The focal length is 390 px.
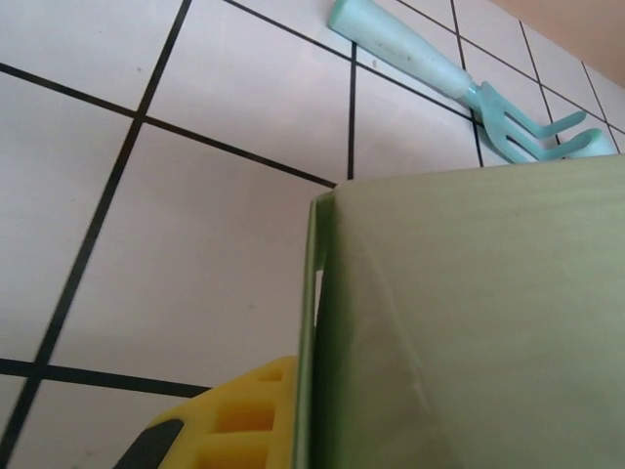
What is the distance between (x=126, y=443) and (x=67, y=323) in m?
0.040

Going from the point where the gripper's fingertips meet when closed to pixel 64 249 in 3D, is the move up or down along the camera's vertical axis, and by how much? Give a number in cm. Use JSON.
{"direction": "up", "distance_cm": 3.0}

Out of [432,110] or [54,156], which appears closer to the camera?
[54,156]

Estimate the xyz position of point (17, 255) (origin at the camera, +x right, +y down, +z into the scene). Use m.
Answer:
(-0.091, 0.006, 0.118)

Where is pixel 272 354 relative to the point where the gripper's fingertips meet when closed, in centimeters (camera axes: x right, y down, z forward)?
(-1.5, 0.9, 4.7)

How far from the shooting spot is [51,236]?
0.125m

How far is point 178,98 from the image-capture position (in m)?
0.170

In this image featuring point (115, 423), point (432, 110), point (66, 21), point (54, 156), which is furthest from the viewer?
point (432, 110)

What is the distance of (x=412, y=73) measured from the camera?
10.02 inches

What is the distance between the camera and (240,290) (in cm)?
14.6

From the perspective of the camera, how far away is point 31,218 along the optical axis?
0.124 metres

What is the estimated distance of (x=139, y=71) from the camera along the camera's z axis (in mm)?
167

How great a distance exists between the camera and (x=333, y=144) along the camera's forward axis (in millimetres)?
201

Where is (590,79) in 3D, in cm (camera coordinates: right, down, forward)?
(31.1, -17.4, 42.5)

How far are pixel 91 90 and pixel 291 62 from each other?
105 millimetres

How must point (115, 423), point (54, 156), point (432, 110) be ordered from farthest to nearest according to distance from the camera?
point (432, 110) > point (54, 156) > point (115, 423)

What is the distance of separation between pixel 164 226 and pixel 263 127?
7.1 cm

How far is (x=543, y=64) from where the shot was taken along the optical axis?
1.252ft

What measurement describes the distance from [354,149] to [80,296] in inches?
5.68

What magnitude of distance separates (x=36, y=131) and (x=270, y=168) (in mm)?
89

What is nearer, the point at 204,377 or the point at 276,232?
the point at 204,377

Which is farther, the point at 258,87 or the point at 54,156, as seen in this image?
the point at 258,87

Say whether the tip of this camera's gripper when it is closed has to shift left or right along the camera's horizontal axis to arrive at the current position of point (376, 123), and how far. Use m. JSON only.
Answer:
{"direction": "right", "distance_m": 0.037}

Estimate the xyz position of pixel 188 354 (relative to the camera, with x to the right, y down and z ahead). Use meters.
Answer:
(-0.041, 0.039, 0.128)

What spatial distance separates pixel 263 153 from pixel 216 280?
66 mm

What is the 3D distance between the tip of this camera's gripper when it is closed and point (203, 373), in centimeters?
5.1

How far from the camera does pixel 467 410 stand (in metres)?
0.057
